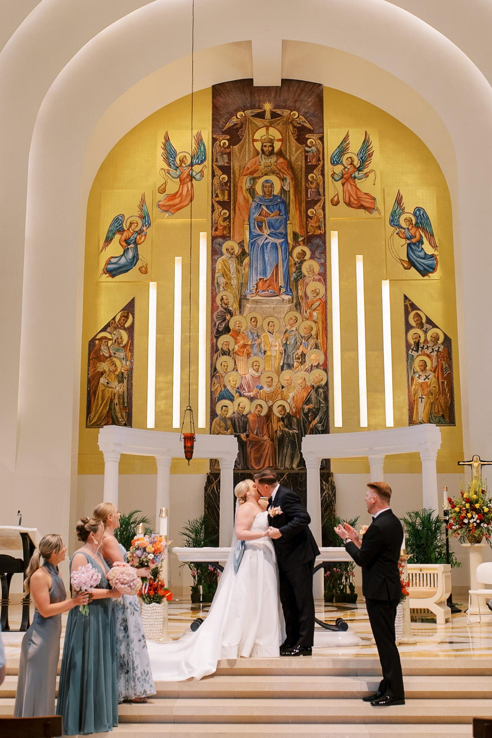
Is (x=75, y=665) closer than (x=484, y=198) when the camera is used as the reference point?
Yes

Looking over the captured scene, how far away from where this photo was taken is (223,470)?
15720 mm

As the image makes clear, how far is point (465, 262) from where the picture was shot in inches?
581

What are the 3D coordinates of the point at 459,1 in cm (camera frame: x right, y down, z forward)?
(345, -594, 1273)

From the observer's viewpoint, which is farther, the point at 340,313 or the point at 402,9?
the point at 340,313

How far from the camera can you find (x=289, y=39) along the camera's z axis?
15.9 m

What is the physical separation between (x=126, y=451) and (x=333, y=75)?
9230 millimetres

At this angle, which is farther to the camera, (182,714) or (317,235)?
(317,235)

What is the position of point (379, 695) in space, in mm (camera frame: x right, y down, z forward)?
(1105, 2693, 6563)

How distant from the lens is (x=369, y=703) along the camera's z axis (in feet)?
21.7

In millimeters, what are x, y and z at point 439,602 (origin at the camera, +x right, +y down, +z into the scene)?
(2836, 3423, 11632)

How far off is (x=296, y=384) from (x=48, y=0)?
27.7 ft

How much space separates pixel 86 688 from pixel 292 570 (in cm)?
252

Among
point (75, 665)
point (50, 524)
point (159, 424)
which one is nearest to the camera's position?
point (75, 665)

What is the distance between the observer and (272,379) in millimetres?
16589

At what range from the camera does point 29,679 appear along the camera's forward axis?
17.9 feet

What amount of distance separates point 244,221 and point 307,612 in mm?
11046

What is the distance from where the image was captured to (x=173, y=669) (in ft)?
24.6

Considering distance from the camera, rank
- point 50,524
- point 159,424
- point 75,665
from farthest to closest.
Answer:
point 159,424, point 50,524, point 75,665

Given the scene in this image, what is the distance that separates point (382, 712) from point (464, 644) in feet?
8.98

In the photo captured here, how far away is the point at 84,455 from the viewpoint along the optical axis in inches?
638

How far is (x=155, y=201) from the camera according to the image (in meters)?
17.4

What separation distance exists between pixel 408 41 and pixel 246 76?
4159 millimetres
